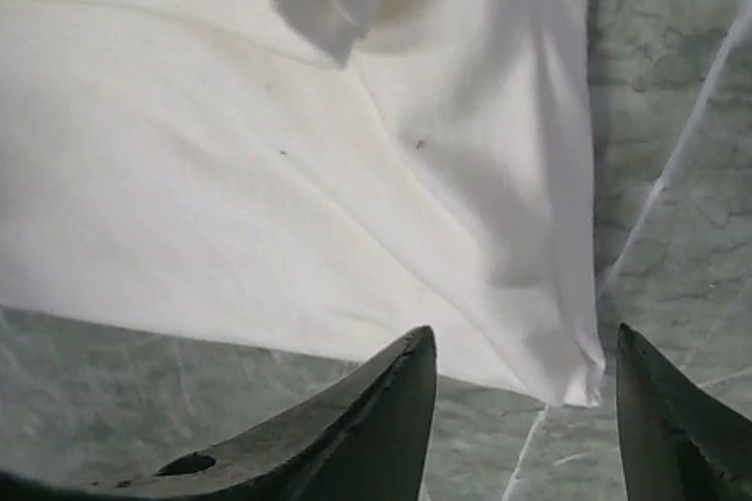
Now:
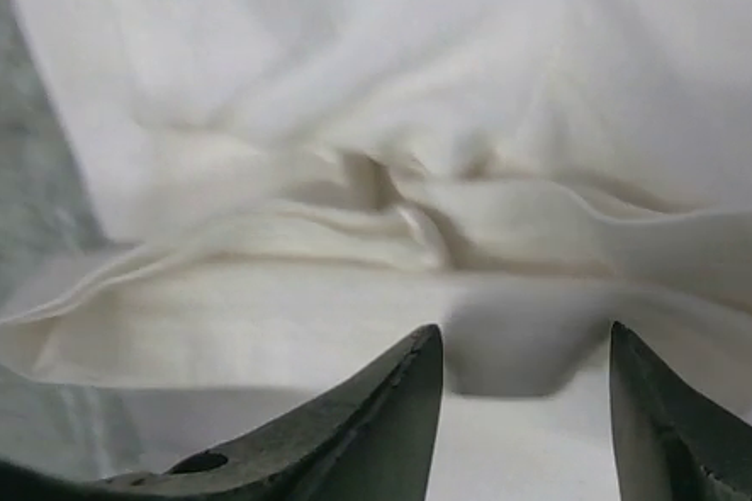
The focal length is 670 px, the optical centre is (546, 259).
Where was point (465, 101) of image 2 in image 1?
out of view
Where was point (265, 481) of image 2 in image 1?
on the gripper
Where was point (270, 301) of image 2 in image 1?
out of view
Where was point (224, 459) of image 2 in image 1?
on the gripper
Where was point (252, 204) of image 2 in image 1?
out of view
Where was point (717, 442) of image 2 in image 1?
on the gripper
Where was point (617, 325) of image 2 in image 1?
moved
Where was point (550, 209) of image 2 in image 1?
out of view
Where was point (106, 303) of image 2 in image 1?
out of view
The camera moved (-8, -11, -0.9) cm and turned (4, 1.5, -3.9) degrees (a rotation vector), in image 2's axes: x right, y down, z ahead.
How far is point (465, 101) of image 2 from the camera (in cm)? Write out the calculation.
In image 1: out of view, so can't triangulate
Depth: about 14.9 cm
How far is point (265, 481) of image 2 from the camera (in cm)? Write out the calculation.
In image 1: it moves with the camera, so can't triangulate
Depth: about 6.6 cm
